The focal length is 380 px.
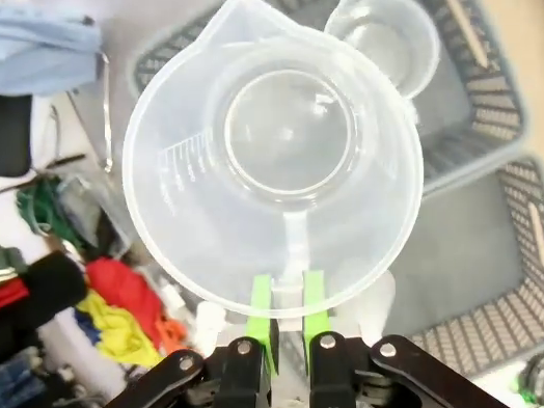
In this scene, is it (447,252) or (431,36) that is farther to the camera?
(447,252)

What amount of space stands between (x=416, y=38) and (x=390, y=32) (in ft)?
0.295

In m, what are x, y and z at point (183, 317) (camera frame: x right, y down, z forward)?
(-0.360, 0.465, 1.470)

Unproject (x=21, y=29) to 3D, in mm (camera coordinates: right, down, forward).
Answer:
(-765, -534, 885)

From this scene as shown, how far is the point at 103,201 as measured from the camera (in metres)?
1.418

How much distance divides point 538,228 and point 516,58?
0.196m

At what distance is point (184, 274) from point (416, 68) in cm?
27.7

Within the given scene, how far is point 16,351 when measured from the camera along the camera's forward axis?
2.869ft

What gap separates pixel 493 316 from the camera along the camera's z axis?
0.401 metres

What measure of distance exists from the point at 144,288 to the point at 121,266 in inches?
5.23

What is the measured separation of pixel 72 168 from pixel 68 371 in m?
1.350

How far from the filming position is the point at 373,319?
36.2 cm

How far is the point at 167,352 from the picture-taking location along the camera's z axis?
4.575 feet

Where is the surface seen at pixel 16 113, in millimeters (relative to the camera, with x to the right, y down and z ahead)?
(-880, -310, 1064)

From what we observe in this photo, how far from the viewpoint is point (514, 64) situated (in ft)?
1.162

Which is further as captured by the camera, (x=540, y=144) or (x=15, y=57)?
(x=15, y=57)

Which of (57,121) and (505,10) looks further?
(57,121)

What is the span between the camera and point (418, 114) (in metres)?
0.391

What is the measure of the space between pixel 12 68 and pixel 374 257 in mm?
1245

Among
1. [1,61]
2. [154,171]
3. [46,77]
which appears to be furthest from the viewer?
[46,77]

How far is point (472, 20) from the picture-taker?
0.265 m

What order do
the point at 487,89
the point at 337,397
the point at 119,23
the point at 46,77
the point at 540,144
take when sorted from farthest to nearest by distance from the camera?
the point at 119,23 → the point at 46,77 → the point at 540,144 → the point at 487,89 → the point at 337,397

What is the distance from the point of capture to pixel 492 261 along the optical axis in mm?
417
